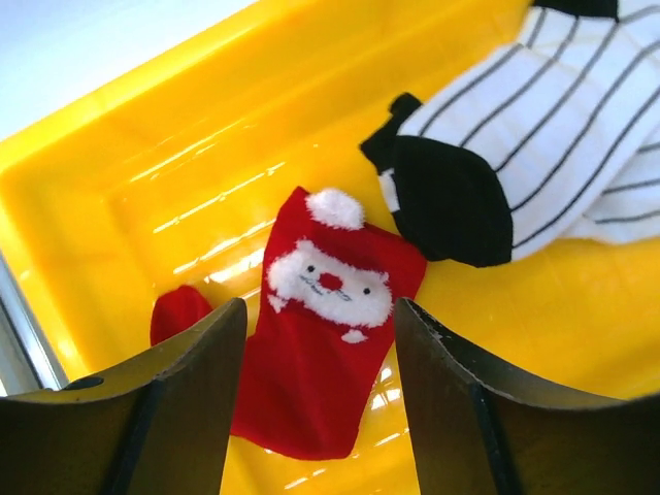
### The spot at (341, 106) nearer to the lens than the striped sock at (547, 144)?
no

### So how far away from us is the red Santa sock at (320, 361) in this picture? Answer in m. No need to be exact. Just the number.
0.20

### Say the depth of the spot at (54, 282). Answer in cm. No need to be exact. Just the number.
16

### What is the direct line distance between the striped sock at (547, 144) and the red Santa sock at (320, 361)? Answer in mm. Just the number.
144

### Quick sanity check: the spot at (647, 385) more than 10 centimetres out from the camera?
yes

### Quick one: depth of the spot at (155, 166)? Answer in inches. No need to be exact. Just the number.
8

